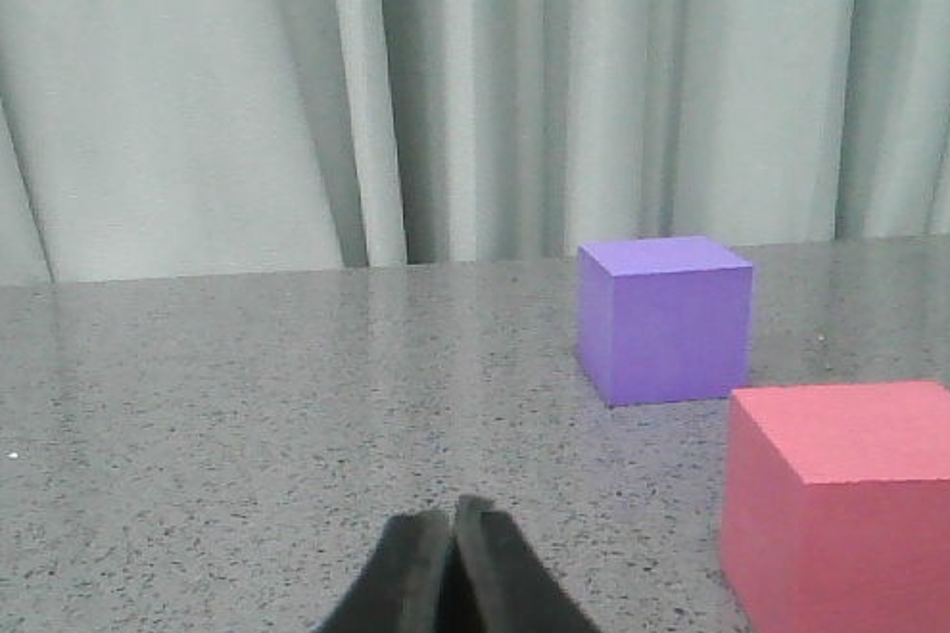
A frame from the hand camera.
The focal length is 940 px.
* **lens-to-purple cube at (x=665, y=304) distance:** 397 mm.
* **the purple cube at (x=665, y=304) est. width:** 79 mm.
